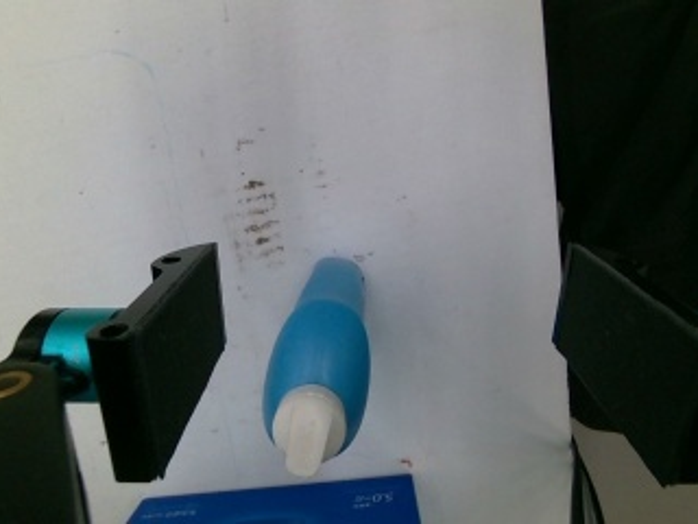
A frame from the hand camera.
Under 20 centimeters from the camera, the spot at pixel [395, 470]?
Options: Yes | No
No
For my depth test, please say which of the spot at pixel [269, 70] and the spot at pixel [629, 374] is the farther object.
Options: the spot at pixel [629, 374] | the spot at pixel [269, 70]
the spot at pixel [269, 70]
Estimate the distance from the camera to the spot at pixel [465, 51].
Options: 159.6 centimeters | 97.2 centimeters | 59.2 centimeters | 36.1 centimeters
36.1 centimeters
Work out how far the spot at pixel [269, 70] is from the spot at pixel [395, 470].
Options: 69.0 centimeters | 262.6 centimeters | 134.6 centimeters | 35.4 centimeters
35.4 centimeters
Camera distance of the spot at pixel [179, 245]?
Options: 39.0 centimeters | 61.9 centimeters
39.0 centimeters
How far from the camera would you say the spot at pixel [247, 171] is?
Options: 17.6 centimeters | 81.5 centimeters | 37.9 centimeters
37.9 centimeters
